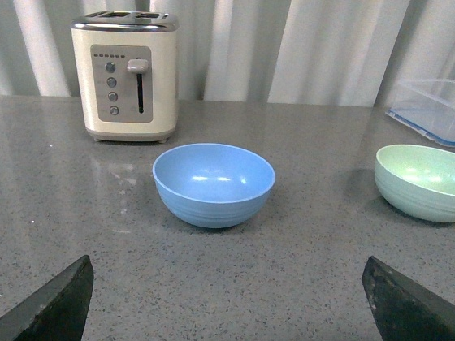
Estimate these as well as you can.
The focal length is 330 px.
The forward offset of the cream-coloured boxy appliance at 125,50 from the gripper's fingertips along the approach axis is 0.42 m.
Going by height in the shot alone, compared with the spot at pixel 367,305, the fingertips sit higher.
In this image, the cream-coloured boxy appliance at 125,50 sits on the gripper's left.
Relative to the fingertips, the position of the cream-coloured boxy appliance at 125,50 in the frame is higher.
